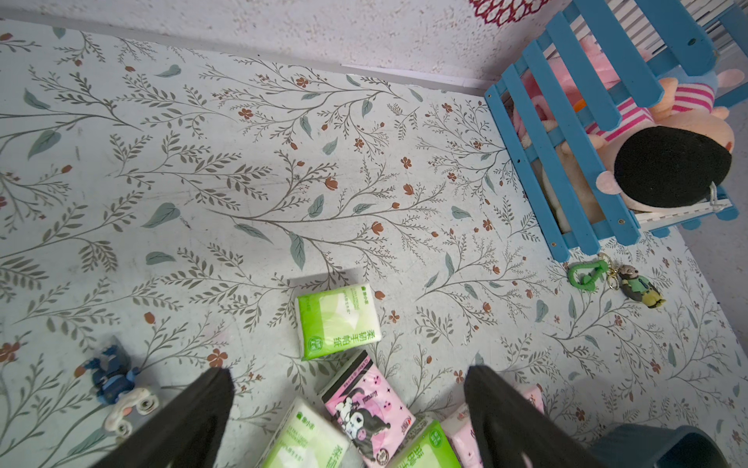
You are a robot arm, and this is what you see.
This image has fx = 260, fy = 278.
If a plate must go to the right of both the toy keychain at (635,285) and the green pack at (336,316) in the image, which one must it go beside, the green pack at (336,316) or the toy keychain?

the toy keychain

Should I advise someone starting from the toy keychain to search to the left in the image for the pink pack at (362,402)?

yes

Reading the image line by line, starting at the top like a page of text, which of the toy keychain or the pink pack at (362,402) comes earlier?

the toy keychain

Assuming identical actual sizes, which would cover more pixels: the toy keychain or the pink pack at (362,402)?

the pink pack

